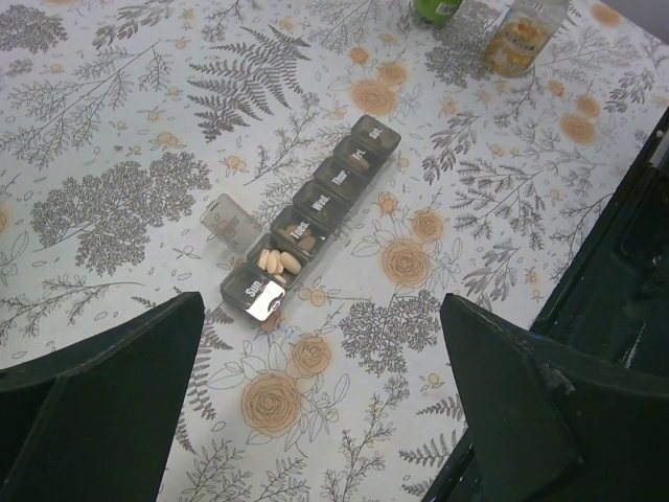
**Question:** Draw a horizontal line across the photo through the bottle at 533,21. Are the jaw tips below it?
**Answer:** Yep.

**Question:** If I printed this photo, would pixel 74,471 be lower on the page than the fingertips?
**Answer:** Yep.

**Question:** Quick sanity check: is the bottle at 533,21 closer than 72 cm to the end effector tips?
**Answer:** Yep.

